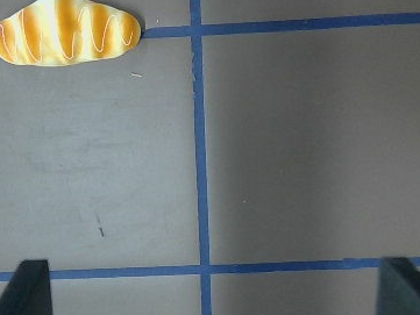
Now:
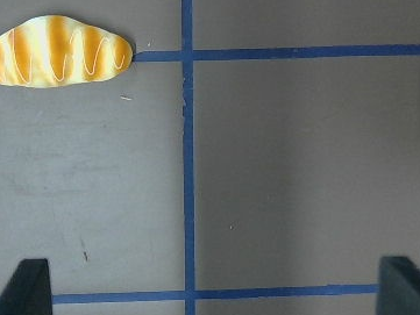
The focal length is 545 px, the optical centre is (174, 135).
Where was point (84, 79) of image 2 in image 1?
[94, 57]
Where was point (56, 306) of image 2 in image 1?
[73, 283]
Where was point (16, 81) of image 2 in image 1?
[28, 61]
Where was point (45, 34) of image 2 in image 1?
[54, 13]
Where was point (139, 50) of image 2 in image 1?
[147, 27]
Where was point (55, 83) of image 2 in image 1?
[65, 61]
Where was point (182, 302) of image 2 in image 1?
[197, 277]
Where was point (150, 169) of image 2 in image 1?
[162, 144]
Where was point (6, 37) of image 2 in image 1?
[16, 17]
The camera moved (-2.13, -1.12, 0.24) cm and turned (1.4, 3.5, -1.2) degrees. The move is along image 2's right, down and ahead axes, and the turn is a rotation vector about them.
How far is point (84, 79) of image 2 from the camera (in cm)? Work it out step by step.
Same point in image 1: (94, 57)
Lens distortion: small
With the camera's turn undone = (94, 57) rotated by (-1.4, -3.5, 1.2) degrees = (61, 68)
Parallax in x = 61 - 84 = -23 px
Pixels from centre = 61 - 174 = -113 px
Depth = (focal length * move right - pixels from centre * move ahead) / parallax = (545 * (-2.13) - (-113) * 0.24) / (-23) = (-1160.85 - (-27.12)) / (-23) = -1133.73 / (-23) = 49.3 cm
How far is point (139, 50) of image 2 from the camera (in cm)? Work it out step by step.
Same point in image 1: (147, 27)
Lens distortion: small
With the camera's turn undone = (147, 27) rotated by (-1.4, -3.5, 1.2) degrees = (116, 39)
Parallax in x = 116 - 139 = -23 px
Pixels from centre = 116 - 174 = -58 px
Depth = (focal length * move right - pixels from centre * move ahead) / parallax = (545 * (-2.13) - (-58) * 0.24) / (-23) = (-1160.85 - (-13.92)) / (-23) = -1146.93 / (-23) = 49.9 cm
